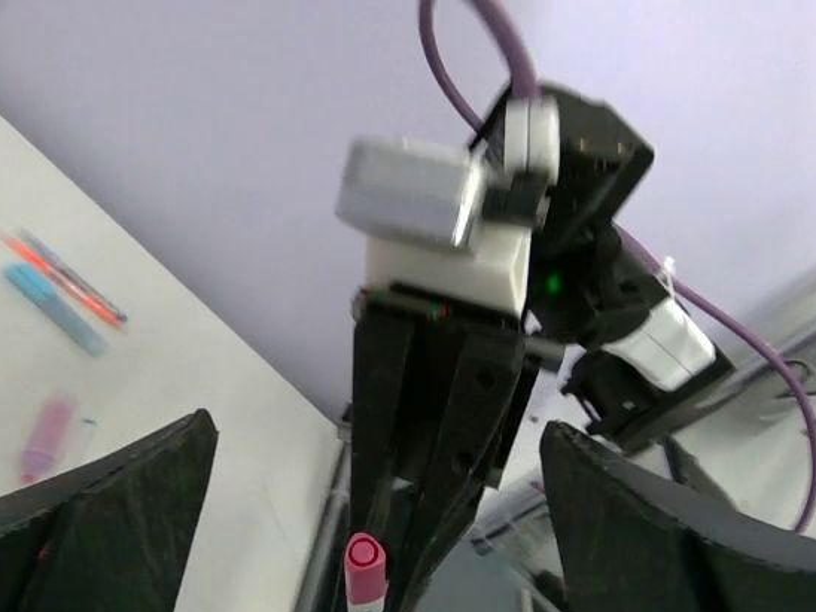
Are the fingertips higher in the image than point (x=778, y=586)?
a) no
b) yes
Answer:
b
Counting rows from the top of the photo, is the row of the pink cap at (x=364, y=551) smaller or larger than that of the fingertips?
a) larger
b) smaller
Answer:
a
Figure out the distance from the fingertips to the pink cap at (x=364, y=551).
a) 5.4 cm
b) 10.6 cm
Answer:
a
